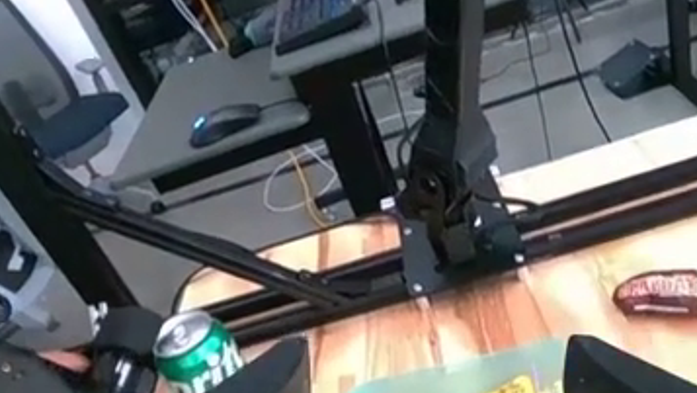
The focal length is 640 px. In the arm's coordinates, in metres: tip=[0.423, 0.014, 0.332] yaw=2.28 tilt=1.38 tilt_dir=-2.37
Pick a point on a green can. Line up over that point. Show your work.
Green can: at (200, 360)
Where the gripper would land: below the picture
Gap right in the picture ≈ -0.242 m
Gap up in the picture ≈ 0.312 m
Picture right, in the arm's axes = (cos(yaw), sin(yaw)) = (cos(2.28), sin(2.28)) = (-0.651, 0.759)
Picture up, in the arm's axes = (-sin(yaw), cos(yaw)) = (-0.759, -0.651)
Move = gap right × picture right + gap up × picture up = -0.242 × (-0.651, 0.759) + 0.312 × (-0.759, -0.651) = (-0.079, -0.387) m
Goal = tip + move = (0.423, 0.014) + (-0.079, -0.387) = (0.344, -0.373) m
Distance to move = √((-0.079)² + (-0.387)²) = 0.395 m
Already lined up (within 0.02 m)? 0.395 ≥ 0.02, so no
